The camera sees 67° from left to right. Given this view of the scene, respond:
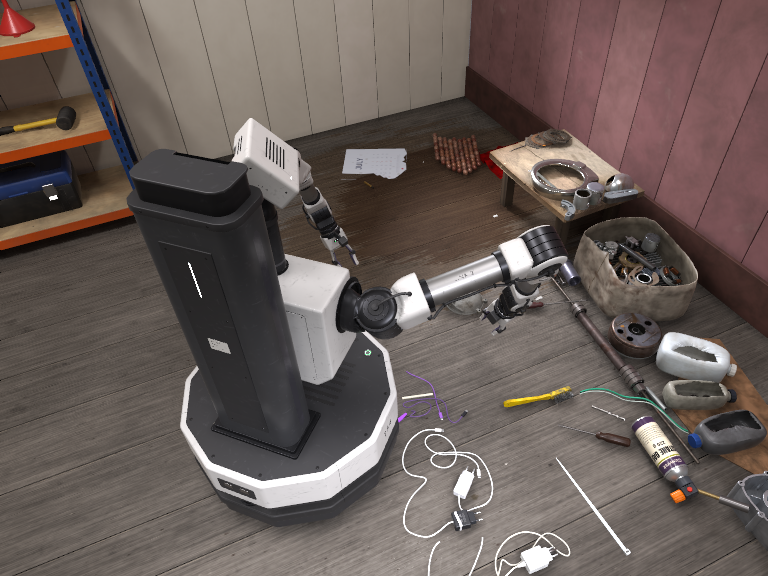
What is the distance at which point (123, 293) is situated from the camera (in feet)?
7.133

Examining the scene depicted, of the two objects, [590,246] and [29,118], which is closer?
[590,246]

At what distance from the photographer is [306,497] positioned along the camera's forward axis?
4.485ft

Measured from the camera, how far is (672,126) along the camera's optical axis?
198.3 centimetres

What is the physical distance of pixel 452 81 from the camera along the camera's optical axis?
10.276 feet

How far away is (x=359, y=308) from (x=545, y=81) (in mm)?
1784

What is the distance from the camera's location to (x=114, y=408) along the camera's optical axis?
70.64 inches

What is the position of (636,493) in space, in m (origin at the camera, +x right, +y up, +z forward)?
(0.666, -0.542, 1.521)

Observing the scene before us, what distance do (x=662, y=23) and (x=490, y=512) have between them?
1633 mm

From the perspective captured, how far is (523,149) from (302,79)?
3.785 ft

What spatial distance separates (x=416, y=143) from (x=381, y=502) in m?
1.869

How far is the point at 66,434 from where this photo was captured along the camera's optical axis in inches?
68.24

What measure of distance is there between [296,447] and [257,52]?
1953mm

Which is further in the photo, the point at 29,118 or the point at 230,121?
the point at 230,121

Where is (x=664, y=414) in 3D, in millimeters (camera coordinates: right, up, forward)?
(812, -366, 1669)

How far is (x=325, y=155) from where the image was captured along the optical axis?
9.290ft

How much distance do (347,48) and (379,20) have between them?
200 mm

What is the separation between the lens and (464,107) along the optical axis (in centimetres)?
312.9

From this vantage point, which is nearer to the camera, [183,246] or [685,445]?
[183,246]

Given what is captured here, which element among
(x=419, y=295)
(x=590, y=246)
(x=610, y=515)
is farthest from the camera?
(x=590, y=246)

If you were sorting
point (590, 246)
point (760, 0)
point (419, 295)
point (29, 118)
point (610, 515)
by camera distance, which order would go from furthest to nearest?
point (29, 118), point (590, 246), point (760, 0), point (610, 515), point (419, 295)

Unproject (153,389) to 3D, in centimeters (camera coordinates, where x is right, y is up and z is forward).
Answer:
(-73.6, -32.4, 184.1)

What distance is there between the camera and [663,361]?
1.767 meters
